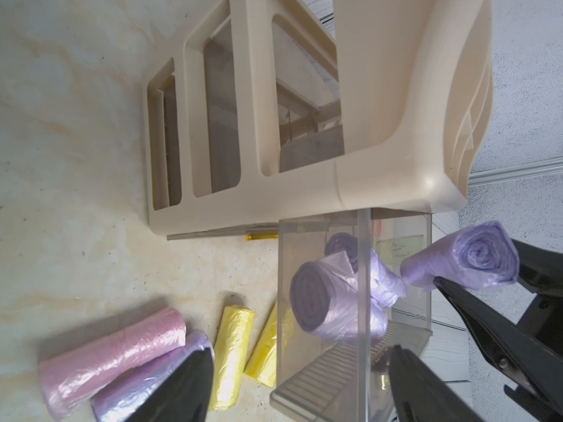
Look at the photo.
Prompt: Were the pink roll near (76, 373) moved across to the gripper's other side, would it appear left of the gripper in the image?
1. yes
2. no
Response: 2. no

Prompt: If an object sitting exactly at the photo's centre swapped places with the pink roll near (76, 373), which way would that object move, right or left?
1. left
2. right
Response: 1. left

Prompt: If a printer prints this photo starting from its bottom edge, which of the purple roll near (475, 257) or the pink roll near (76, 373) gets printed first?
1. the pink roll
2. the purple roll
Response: 1. the pink roll

